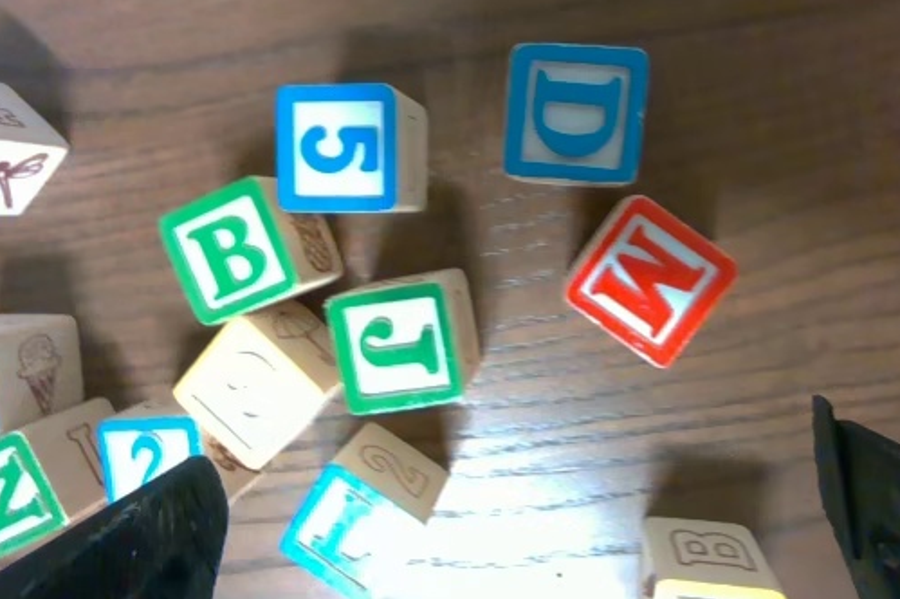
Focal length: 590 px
[request] The wooden cube located at column 253, row 253 lands on which side, left or right, if the image is flipped top-to-bottom?
[reply] left
[request] Starting a slow upward pan at the bottom of the picture, which would a viewer see before the other: the blue-faced cube located at column 350, row 125 or the wooden cube located at column 253, row 253?
[reply] the wooden cube
